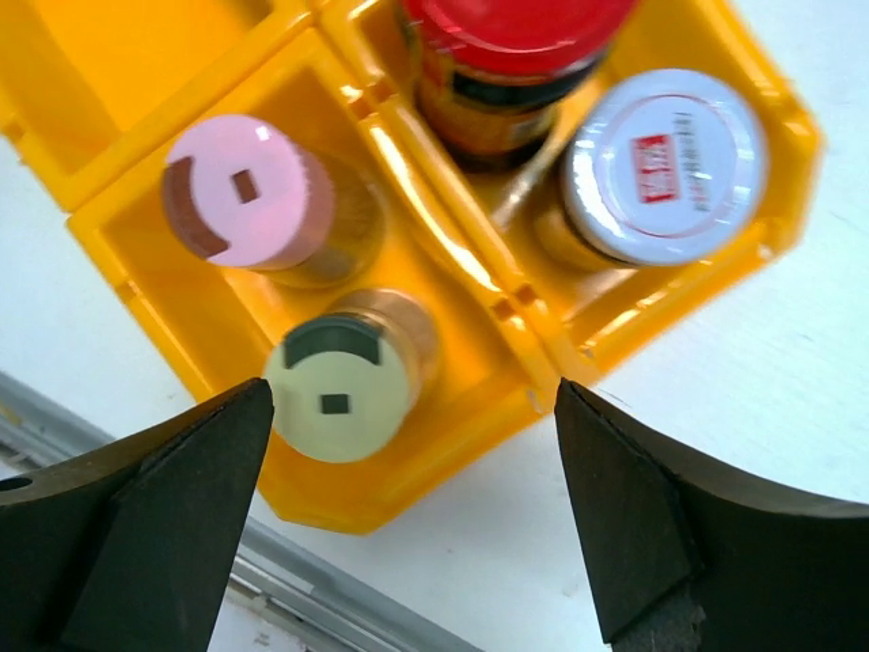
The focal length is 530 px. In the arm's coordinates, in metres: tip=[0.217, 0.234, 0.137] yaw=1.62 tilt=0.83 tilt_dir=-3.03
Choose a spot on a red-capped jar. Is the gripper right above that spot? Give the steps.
Red-capped jar: at (498, 60)
Spot straight below the gripper: (420, 379)
Gap right in the picture ≈ 0.022 m
Gap up in the picture ≈ 0.084 m
Picture right, in the arm's axes = (cos(yaw), sin(yaw)) = (cos(1.62), sin(1.62)) = (-0.049, 0.999)
Picture up, in the arm's axes = (-sin(yaw), cos(yaw)) = (-0.999, -0.049)
Move = gap right × picture right + gap up × picture up = 0.022 × (-0.049, 0.999) + 0.084 × (-0.999, -0.049) = (-0.085, 0.018) m
Goal = tip + move = (0.217, 0.234) + (-0.085, 0.018) = (0.132, 0.252) m
Length of the move = √((-0.085)² + 0.018²) = 0.087 m
Lined up (within 0.02 m)? 0.087 ≥ 0.02, so no
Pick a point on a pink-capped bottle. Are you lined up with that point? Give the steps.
Pink-capped bottle: at (251, 203)
Spot straight below the gripper: (420, 379)
Gap right in the picture ≈ -0.051 m
Gap up in the picture ≈ 0.055 m
Picture right, in the arm's axes = (cos(yaw), sin(yaw)) = (cos(1.62), sin(1.62)) = (-0.049, 0.999)
Picture up, in the arm's axes = (-sin(yaw), cos(yaw)) = (-0.999, -0.049)
Move = gap right × picture right + gap up × picture up = -0.051 × (-0.049, 0.999) + 0.055 × (-0.999, -0.049) = (-0.052, -0.054) m
Goal = tip + move = (0.217, 0.234) + (-0.052, -0.054) = (0.165, 0.180) m
Length of the move = √((-0.052)² + (-0.054)²) = 0.075 m
Lined up (within 0.02 m)? 0.075 ≥ 0.02, so no
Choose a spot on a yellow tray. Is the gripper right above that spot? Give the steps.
Yellow tray: at (321, 71)
Spot straight below the gripper: (420, 379)
Gap right in the picture ≈ -0.038 m
Gap up in the picture ≈ 0.107 m
Picture right, in the arm's axes = (cos(yaw), sin(yaw)) = (cos(1.62), sin(1.62)) = (-0.049, 0.999)
Picture up, in the arm's axes = (-sin(yaw), cos(yaw)) = (-0.999, -0.049)
Move = gap right × picture right + gap up × picture up = -0.038 × (-0.049, 0.999) + 0.107 × (-0.999, -0.049) = (-0.105, -0.043) m
Goal = tip + move = (0.217, 0.234) + (-0.105, -0.043) = (0.112, 0.191) m
Length of the move = √((-0.105)² + (-0.043)²) = 0.113 m
Lined up (within 0.02 m)? 0.113 ≥ 0.02, so no
